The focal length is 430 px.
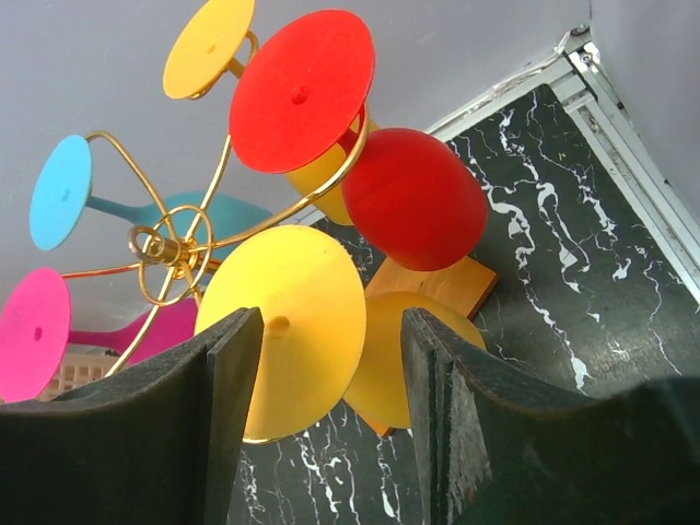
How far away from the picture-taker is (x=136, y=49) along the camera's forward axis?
14.70 inches

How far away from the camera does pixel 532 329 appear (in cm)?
42.7

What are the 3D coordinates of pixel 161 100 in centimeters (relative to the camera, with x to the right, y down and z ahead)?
(-18.7, -16.4, 42.2)

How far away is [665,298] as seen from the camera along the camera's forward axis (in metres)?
0.377

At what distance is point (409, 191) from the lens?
0.237m

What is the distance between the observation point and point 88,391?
73mm

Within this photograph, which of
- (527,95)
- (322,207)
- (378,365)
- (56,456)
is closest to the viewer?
(56,456)

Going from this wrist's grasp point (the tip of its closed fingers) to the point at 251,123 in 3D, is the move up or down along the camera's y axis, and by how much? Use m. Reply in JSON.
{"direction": "up", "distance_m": 0.079}

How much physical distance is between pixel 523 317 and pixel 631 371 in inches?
4.02

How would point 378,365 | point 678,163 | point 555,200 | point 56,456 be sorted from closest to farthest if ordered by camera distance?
point 56,456 < point 378,365 < point 678,163 < point 555,200

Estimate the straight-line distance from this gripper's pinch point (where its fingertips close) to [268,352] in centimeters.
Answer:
2.5

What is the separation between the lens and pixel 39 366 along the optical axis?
226 mm

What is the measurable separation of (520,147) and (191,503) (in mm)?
486

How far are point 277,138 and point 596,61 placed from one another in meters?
0.469

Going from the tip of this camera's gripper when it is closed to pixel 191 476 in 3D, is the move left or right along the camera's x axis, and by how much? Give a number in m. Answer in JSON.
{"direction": "left", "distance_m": 0.023}

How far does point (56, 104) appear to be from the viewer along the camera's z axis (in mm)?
397

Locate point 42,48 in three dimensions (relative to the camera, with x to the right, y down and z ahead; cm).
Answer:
(-25.6, -18.1, 35.3)

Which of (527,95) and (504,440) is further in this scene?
(527,95)

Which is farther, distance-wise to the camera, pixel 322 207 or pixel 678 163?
pixel 678 163

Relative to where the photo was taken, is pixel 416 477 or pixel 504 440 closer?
pixel 504 440

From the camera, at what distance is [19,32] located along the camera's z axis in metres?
0.339

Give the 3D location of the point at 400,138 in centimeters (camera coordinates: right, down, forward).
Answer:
(2.7, -7.0, 23.5)

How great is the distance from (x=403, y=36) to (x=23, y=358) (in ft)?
1.385

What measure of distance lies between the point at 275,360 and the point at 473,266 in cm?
34.2

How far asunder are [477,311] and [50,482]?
444 millimetres

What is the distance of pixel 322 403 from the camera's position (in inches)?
5.34

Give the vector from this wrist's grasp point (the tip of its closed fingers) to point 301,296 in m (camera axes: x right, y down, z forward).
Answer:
(-0.009, -0.006, 0.001)
